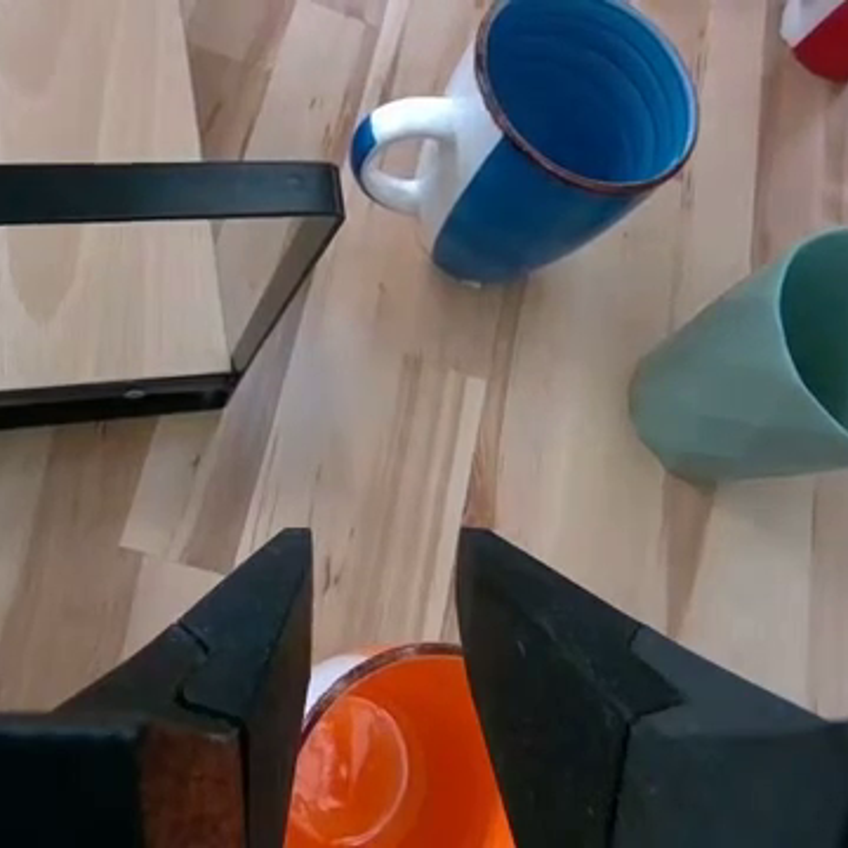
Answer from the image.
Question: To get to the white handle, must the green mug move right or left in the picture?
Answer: Left

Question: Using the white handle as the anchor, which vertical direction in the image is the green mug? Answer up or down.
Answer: Down

